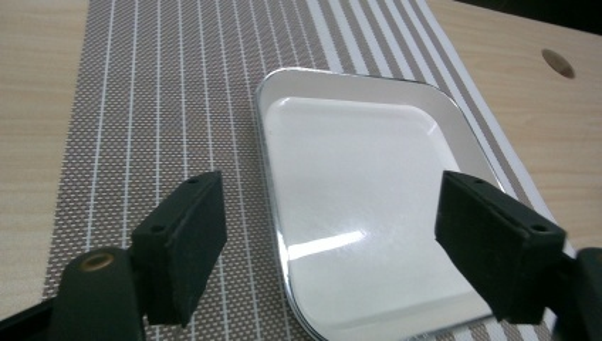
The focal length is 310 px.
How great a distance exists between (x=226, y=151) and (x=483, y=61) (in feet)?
0.935

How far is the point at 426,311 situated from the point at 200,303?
11.1cm

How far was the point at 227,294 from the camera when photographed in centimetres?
13.1

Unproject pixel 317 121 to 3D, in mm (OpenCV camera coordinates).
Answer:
(10, -31, 195)

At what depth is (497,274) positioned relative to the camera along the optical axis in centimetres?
6.9

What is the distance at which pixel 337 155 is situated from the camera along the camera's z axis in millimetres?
187

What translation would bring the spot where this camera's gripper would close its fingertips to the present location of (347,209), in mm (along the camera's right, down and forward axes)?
(16, 14, 57)

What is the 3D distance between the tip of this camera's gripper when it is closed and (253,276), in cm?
5.6

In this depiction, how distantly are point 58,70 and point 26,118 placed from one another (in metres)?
0.032

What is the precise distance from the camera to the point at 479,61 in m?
0.306

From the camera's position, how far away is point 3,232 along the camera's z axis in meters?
0.117

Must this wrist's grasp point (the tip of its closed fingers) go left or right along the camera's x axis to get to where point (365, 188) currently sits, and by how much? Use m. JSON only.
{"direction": "right", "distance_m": 0.028}

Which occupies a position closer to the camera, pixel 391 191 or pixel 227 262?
pixel 227 262

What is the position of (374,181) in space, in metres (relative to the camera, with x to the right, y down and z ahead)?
(0.044, 0.007, 0.187)

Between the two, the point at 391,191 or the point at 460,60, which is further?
the point at 460,60

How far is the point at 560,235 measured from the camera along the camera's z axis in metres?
0.062

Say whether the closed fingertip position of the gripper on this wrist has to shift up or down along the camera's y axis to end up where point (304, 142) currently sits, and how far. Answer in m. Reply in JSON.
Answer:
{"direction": "up", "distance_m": 0.024}

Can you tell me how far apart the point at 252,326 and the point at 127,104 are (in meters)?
0.125

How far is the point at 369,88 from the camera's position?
0.215 metres

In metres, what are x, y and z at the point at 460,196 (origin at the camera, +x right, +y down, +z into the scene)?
(0.042, 0.007, 0.081)

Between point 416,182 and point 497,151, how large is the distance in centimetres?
9.6

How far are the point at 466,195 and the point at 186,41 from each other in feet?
0.602

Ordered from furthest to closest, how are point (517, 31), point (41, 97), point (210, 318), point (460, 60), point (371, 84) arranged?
point (517, 31) > point (460, 60) > point (371, 84) > point (41, 97) > point (210, 318)

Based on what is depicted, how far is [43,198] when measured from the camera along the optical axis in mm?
126

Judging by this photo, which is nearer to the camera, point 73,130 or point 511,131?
point 73,130

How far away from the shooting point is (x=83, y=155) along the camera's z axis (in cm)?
13.9

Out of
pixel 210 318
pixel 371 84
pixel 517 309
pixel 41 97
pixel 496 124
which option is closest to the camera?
pixel 517 309
